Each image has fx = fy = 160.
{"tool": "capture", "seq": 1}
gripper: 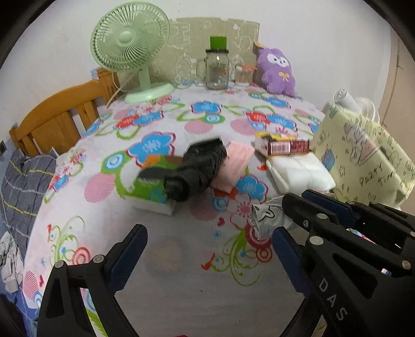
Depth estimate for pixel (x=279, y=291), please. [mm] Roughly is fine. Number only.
107
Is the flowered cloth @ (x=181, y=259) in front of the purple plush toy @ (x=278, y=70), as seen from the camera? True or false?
True.
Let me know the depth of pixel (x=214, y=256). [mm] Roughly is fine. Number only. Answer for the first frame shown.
134
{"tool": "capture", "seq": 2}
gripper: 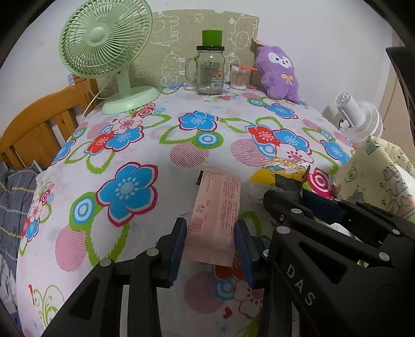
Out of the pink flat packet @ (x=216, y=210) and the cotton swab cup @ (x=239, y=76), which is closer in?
pink flat packet
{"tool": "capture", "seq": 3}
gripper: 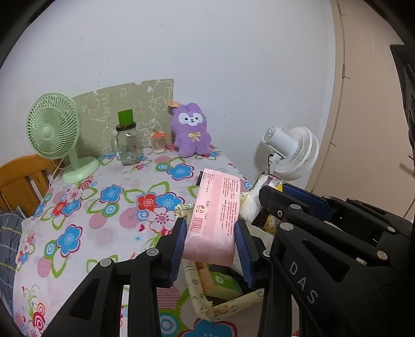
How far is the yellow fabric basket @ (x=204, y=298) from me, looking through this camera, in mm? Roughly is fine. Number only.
125
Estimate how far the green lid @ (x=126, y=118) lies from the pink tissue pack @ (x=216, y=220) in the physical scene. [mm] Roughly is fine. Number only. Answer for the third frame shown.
471
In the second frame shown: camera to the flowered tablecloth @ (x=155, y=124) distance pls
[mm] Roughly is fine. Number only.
273
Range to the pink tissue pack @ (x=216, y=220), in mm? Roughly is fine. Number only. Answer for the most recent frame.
123
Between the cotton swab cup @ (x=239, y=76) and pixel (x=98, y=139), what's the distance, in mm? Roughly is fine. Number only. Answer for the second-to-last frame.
418
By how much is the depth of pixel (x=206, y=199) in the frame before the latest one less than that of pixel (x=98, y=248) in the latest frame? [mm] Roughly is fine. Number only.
108
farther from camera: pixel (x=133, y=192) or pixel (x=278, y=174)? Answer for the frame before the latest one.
pixel (x=133, y=192)
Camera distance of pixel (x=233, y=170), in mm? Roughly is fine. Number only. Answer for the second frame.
197
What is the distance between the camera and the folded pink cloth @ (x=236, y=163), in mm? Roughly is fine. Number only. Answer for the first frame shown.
202
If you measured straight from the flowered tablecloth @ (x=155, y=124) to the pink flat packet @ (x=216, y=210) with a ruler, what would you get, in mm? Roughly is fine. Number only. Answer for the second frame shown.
222
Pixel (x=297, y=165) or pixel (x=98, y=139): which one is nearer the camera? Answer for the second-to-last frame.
pixel (x=297, y=165)
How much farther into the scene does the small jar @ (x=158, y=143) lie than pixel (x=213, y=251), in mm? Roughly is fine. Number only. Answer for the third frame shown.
455
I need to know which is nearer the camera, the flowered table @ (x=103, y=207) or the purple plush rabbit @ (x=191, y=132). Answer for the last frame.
flowered table
